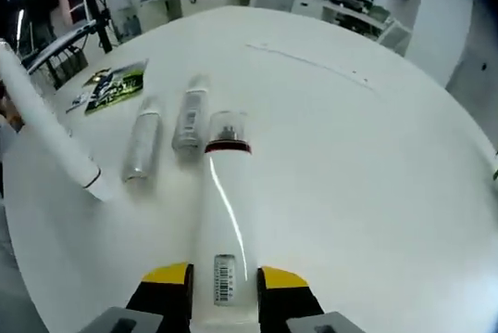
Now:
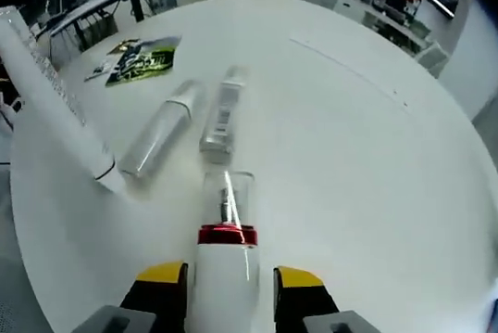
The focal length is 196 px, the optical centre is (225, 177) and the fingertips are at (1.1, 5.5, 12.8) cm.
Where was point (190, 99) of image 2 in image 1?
[160, 110]
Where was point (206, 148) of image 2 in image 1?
[179, 146]
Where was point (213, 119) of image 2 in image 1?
[181, 121]
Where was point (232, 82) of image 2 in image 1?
[196, 89]
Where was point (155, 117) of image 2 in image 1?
[135, 130]
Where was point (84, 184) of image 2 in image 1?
[74, 195]
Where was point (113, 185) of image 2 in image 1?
[101, 194]
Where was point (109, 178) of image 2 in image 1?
[97, 187]
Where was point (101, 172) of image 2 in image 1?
[88, 181]
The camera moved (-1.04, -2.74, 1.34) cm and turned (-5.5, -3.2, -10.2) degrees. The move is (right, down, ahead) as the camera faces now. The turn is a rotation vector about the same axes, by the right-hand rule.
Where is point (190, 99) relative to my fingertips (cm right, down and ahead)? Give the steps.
Match in image 1: (160, 110)
Lens distortion: too large to triangulate
Depth: about 19.0 cm
Right of the camera: about -3.6 cm
Down from the camera: about -8.0 cm
Offset = (right, down, depth) - fingertips = (-3.6, -8.0, 19.0) - (1.1, 5.5, 12.8) = (-4.7, -13.5, 6.2) cm
Would the fingertips close on that exact spot? no
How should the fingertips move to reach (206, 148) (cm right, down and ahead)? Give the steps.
Match in image 1: (179, 146)
Lens distortion: small
Without the rotation = (179, 146) rotated by (5.5, 3.2, 10.2) degrees = (197, 120)
Disparity in y = 120 - 148 = -28 px
Pixels from centre = 120 - 177 = -57 px
Depth = (focal length * move down - pixels from centre * move ahead) / disparity = (196 * (-2.74) - (-57) * 1.34) / (-28) = (-537.04 - (-76.38)) / (-28) = -460.66 / (-28) = 16.5 cm
Right of the camera = (x - centre x) * depth / focal length = (206 - 225) * 16.5 / 196 = -1.6 cm
Down from the camera = (y - centre y) * depth / focal length = (148 - 177) * 16.5 / 196 = -2.4 cm
Offset = (right, down, depth) - fingertips = (-1.6, -2.4, 16.5) - (1.1, 5.5, 12.8) = (-2.7, -7.9, 3.7) cm
Would the fingertips close on that exact spot? no
